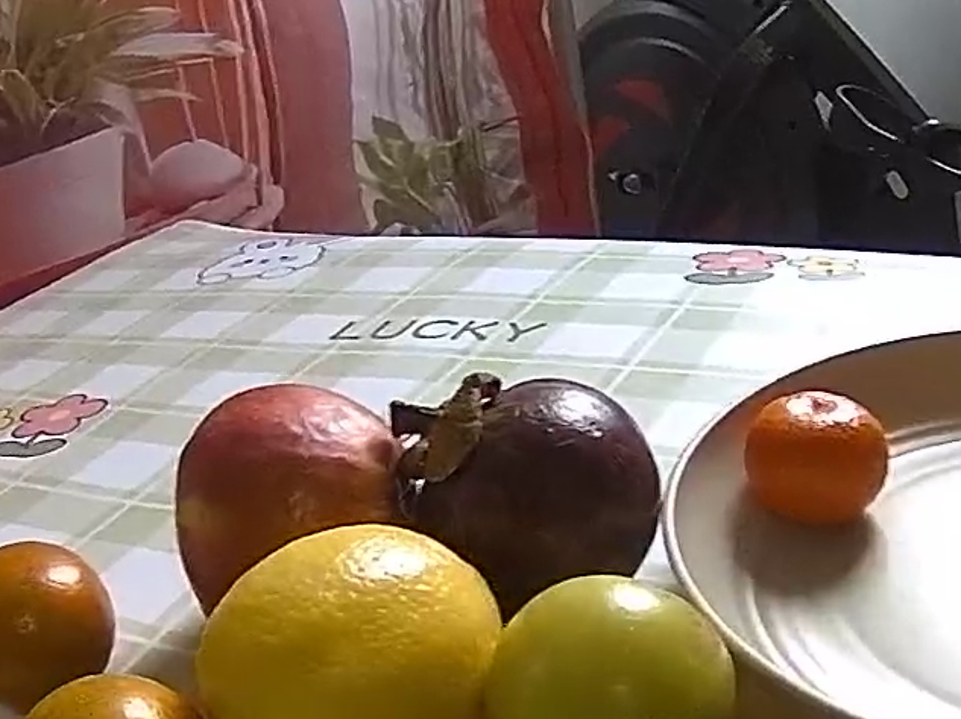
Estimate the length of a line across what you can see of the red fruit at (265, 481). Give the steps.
Actual size ≈ 5.5 cm
Opposite edges: (177, 522), (387, 425)
Apparent size = √((387 - 177)² + (522 - 425)²) = 231 px
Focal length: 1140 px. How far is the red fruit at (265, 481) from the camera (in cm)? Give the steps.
Depth = focal length × actual size / apparent size = 1140 × 5.5 / 231 = 27.1 cm
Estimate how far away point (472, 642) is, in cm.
21.5
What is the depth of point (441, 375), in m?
0.420
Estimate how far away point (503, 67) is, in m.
1.185
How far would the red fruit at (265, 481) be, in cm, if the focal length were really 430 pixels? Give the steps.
Depth = focal length × actual size / apparent size = 430 × 5.5 / 231 = 10.2 cm
